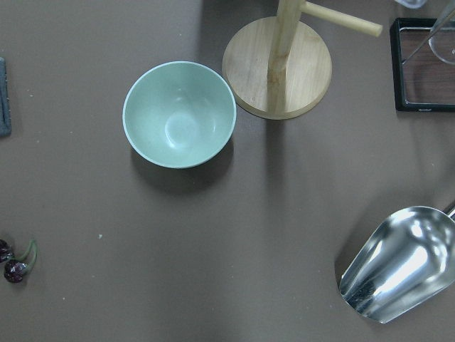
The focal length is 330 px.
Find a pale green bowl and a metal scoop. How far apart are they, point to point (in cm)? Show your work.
Pale green bowl: at (180, 110), depth ≈ 43.6 cm
Metal scoop: at (403, 265), depth ≈ 38.1 cm
Difference across the image ≈ 32.6 cm
Depth difference = 43.6 − 38.1 = 5.5 cm
Distance = √(difference across the image² + depth difference²) = √(32.6² + 5.5²) = 33.1 cm
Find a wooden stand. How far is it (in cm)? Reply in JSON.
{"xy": [277, 63], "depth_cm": 42.3}
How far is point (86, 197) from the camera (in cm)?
42.5
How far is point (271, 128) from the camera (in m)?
0.441
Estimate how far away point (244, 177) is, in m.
0.427
